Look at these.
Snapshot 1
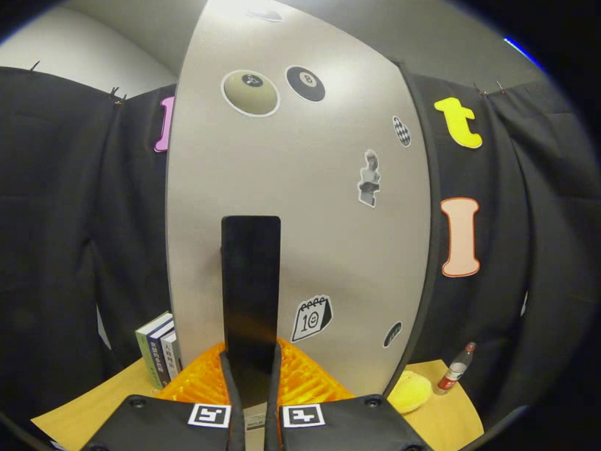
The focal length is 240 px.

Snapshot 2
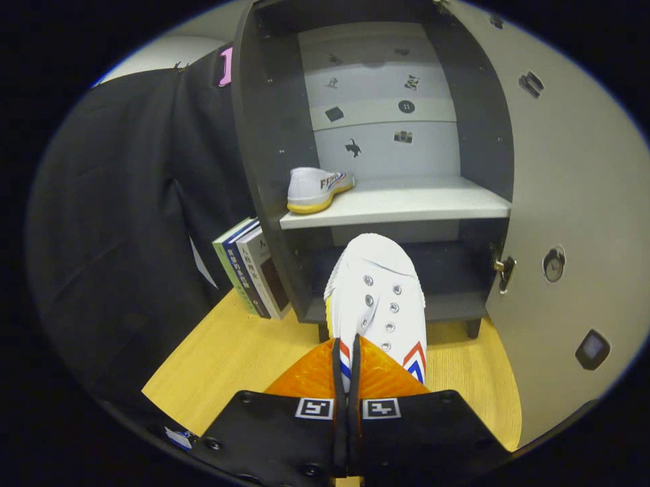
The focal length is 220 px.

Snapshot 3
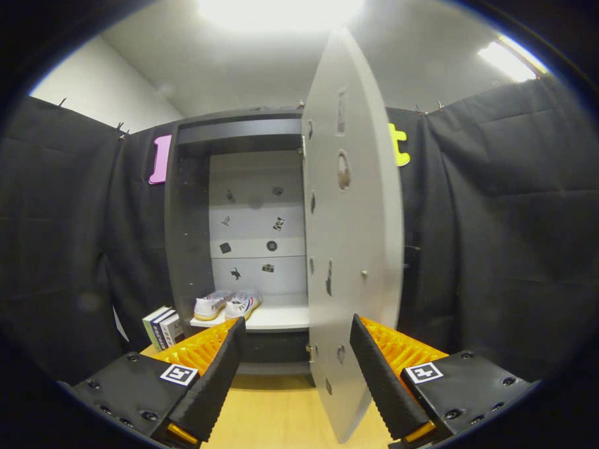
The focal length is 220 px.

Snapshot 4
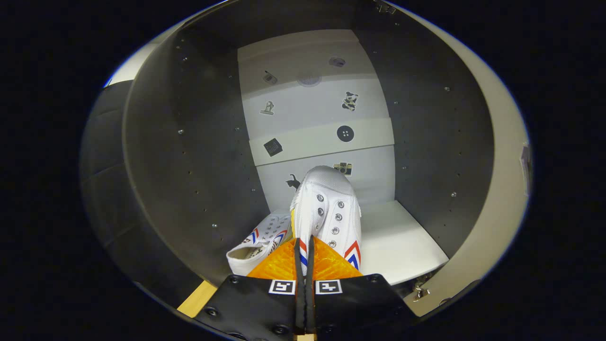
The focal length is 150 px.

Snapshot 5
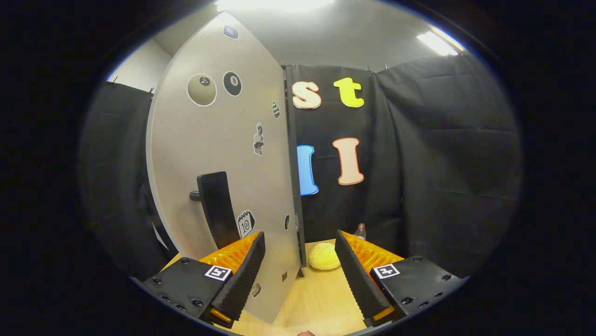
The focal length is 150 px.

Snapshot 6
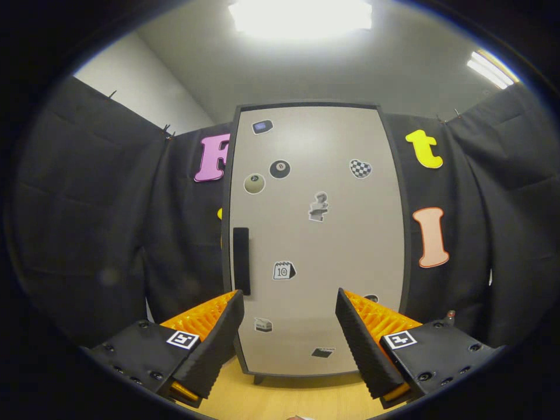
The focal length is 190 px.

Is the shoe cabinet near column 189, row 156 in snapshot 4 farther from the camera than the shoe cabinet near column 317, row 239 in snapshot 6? no
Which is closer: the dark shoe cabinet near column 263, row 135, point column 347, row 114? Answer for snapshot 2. the dark shoe cabinet near column 263, row 135
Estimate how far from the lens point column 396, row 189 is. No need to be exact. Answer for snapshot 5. 793 mm
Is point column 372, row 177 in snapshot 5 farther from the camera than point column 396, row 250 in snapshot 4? yes
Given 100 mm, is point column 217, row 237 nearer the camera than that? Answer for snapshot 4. no
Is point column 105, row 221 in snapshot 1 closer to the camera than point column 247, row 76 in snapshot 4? no
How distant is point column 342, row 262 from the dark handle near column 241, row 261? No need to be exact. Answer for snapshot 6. 183 mm
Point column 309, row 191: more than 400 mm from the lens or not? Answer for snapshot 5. yes
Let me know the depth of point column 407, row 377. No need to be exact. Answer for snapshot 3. 58 mm
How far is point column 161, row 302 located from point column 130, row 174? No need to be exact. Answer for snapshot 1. 495 mm
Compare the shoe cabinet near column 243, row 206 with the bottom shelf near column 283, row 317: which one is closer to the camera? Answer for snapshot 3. the bottom shelf
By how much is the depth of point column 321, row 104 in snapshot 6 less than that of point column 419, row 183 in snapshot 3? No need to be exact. 524 mm
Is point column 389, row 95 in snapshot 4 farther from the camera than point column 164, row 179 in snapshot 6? no
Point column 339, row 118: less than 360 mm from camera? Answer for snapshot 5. no
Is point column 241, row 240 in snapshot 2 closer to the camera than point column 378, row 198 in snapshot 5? yes
